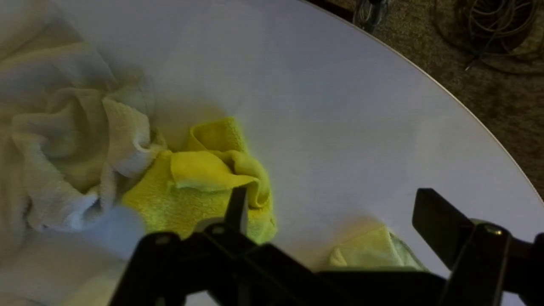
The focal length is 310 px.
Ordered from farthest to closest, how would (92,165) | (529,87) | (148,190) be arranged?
(529,87), (92,165), (148,190)

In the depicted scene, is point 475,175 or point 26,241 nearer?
point 475,175

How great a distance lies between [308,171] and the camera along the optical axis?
35.4 cm

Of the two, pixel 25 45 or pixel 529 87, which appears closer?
pixel 25 45

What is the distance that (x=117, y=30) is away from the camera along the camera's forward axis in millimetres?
326

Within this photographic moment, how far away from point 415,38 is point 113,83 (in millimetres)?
1010

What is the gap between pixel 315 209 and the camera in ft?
1.194

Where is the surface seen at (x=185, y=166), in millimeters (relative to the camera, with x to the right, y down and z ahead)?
(-79, 11, 282)

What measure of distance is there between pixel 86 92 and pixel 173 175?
0.148 m

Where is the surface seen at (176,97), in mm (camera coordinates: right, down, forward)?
(-105, -63, 339)

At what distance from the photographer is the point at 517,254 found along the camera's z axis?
0.363ft

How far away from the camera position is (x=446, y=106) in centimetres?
33.4

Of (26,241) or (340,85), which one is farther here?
(26,241)

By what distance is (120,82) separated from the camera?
338 mm

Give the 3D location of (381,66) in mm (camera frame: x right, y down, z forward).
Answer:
(113, -92, 327)

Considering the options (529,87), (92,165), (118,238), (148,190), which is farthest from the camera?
(529,87)

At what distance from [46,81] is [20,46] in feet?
0.142

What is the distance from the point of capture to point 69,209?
303 mm

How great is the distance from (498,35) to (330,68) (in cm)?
102.2

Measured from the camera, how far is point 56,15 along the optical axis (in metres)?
0.325

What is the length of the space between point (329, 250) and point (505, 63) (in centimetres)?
107.1

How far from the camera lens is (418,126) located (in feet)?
1.115
